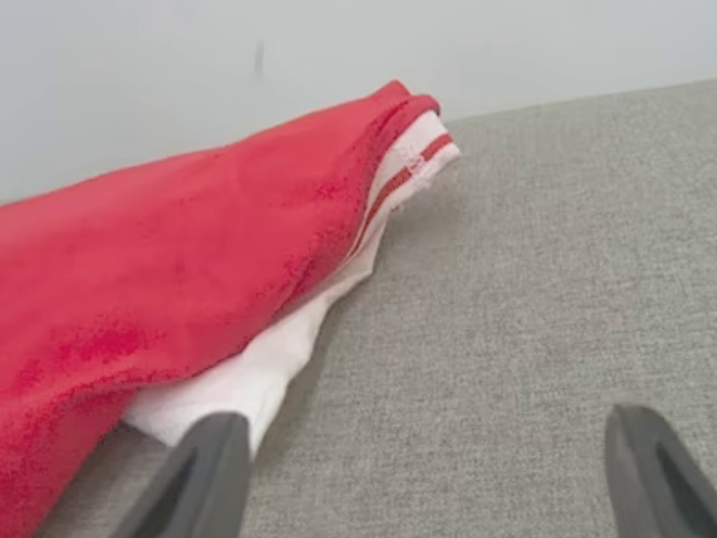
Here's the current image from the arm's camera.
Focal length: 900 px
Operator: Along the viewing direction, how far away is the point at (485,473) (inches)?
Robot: 7.5 inches.
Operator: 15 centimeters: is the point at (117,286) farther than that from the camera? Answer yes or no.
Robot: Yes.
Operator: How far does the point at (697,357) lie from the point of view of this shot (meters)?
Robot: 0.205 meters.
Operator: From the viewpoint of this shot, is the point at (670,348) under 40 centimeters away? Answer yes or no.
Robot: Yes.
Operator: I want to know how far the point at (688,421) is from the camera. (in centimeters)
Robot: 18.7 centimeters.
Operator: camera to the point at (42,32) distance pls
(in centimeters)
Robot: 55.9 centimeters.
